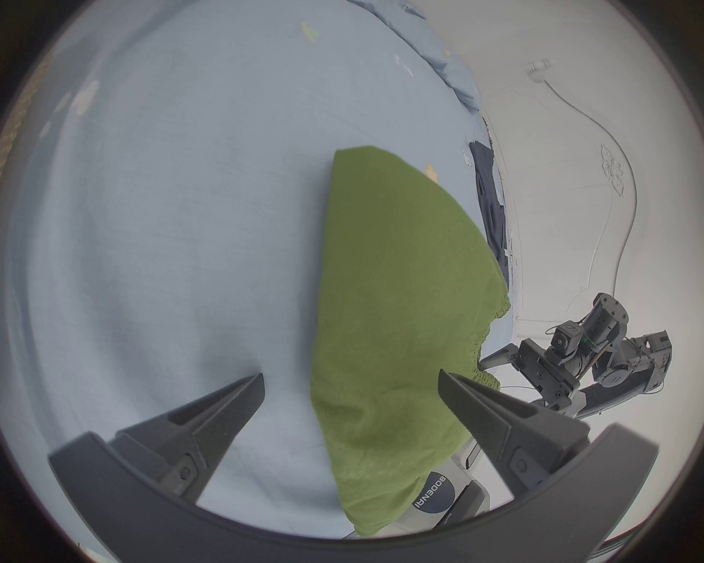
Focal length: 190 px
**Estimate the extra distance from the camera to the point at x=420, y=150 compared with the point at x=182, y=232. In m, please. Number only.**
0.133

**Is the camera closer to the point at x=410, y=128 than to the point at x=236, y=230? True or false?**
False.

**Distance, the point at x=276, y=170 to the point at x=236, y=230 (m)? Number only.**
0.041

